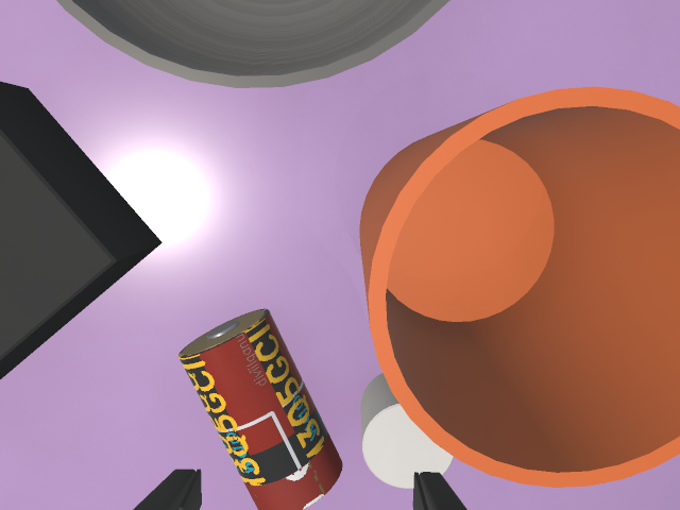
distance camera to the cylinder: 166 millimeters.
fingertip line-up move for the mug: Right: 78 millimeters, then up: 54 millimeters.
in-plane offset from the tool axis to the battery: Left: 14 millimeters, then up: 18 millimeters.
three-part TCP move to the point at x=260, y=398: Left: 15 millimeters, then up: 23 millimeters, then forward: 11 millimeters.
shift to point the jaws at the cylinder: Right: 27 millimeters, then up: 8 millimeters.
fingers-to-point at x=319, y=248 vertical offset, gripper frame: Up: 66 millimeters.
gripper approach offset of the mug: 34 millimeters.
